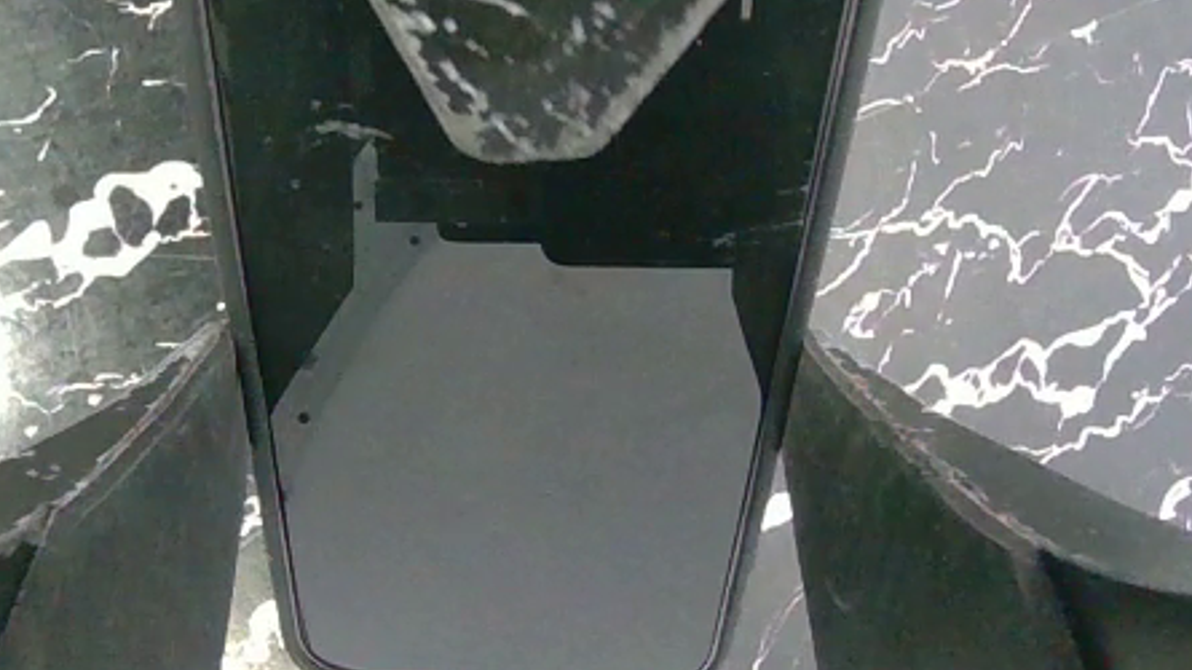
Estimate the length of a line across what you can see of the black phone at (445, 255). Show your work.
True size ≈ 7.4 cm
Opposite edges: (217, 244), (816, 274)
Size in the image = sqrt((816 - 217)^2 + (274 - 244)^2) = 600 px
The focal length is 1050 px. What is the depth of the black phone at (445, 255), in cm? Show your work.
Depth = focal length * true size / size in the image = 1050 * 7.4 / 600 = 12.9 cm
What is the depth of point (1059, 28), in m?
0.442
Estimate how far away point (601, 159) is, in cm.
12.2
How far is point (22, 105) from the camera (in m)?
0.271
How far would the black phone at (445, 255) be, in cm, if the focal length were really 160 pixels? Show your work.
Depth = focal length * true size / size in the image = 160 * 7.4 / 600 = 2.0 cm
